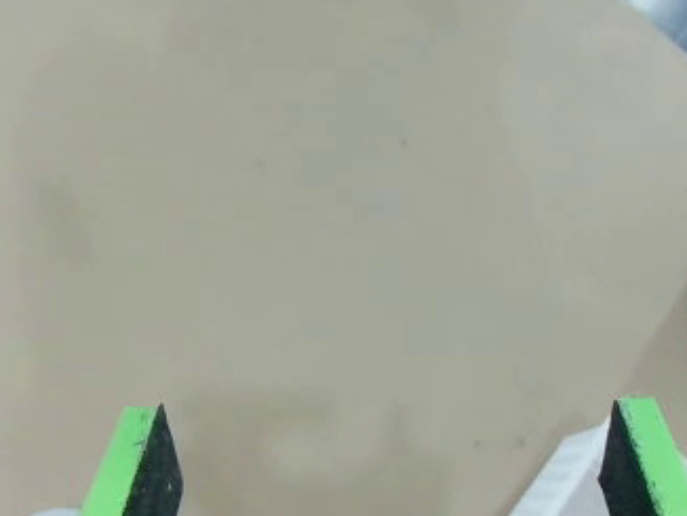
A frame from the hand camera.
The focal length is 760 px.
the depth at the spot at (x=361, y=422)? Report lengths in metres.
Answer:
0.423 metres.
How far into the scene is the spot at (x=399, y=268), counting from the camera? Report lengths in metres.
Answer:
0.446 metres.
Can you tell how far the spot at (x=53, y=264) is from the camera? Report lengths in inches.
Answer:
16.6 inches.
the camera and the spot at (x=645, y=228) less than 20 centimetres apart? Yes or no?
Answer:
No.
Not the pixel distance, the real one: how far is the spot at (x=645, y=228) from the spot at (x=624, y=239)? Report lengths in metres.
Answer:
0.018 metres.
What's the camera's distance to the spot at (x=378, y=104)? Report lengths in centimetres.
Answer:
46.9 centimetres.
